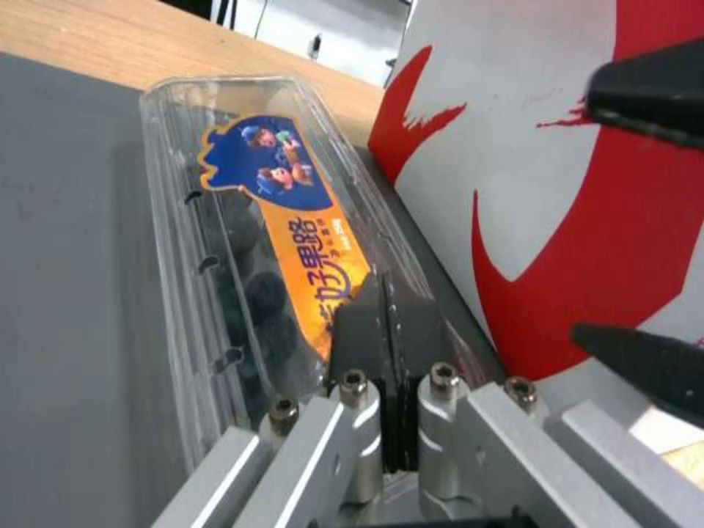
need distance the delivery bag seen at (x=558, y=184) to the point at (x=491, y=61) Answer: around 7.6 centimeters
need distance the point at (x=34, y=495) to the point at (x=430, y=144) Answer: around 25.7 centimeters
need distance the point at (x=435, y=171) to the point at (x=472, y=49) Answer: around 6.6 centimeters
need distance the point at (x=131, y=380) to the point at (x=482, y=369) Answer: around 17.3 centimeters
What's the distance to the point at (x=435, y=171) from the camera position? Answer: around 26.6 centimeters
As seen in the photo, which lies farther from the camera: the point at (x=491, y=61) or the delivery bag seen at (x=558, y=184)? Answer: the point at (x=491, y=61)
